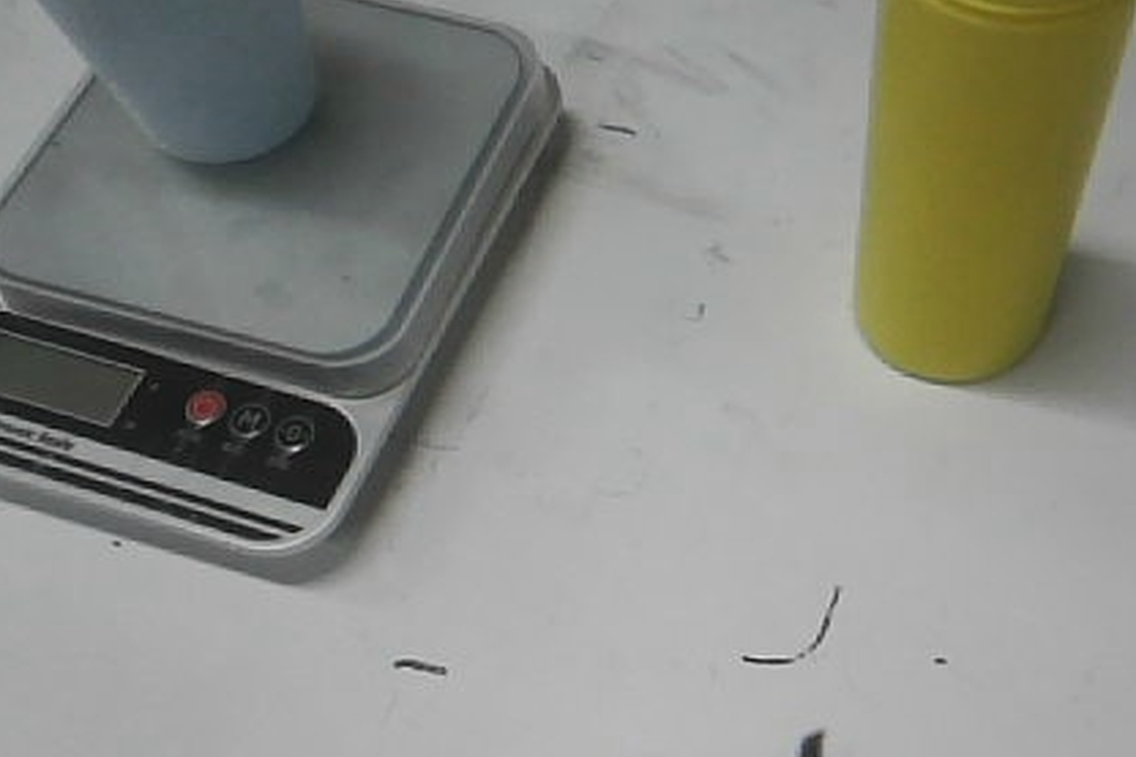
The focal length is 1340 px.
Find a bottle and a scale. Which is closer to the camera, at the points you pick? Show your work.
Bottle: at (1006, 12), depth ≈ 29.6 cm
Scale: at (181, 356), depth ≈ 40.8 cm
Compare the depths: 29.6 < 40.8
Closer: bottle
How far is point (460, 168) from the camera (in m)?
0.42
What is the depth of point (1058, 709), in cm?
37.6
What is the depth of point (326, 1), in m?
0.46
